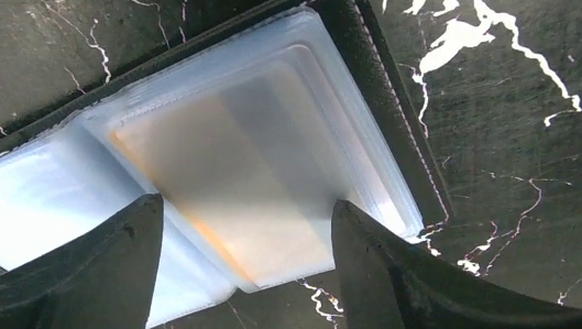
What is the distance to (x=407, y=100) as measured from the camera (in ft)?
0.446

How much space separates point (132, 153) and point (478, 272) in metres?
0.146

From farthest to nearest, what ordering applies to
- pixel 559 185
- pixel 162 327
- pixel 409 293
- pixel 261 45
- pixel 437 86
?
pixel 162 327
pixel 559 185
pixel 437 86
pixel 261 45
pixel 409 293

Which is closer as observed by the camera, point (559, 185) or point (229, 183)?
point (229, 183)

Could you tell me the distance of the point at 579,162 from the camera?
0.158 meters

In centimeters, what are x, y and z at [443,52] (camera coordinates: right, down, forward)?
(4.0, -2.9, 12.7)

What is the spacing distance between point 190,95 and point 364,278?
61 millimetres

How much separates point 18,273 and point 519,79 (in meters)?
0.131

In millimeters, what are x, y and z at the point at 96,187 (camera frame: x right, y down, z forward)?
(-58, 7, 138)

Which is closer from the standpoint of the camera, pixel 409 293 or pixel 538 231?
pixel 409 293

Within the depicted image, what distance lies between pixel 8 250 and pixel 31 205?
0.085 ft

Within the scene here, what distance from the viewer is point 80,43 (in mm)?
118

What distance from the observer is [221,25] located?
11.7cm

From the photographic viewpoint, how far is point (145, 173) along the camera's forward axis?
0.137 meters

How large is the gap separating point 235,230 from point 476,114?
0.081m

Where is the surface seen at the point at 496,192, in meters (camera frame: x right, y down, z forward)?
(0.069, 0.009, 0.166)

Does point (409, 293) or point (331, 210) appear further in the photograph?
point (331, 210)

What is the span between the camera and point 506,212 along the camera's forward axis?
0.174 metres

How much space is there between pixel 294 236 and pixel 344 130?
0.046 meters

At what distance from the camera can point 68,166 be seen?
0.133m

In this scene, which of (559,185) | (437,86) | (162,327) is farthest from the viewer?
(162,327)

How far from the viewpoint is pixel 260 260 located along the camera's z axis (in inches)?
6.58

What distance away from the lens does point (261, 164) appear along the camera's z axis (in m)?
0.136
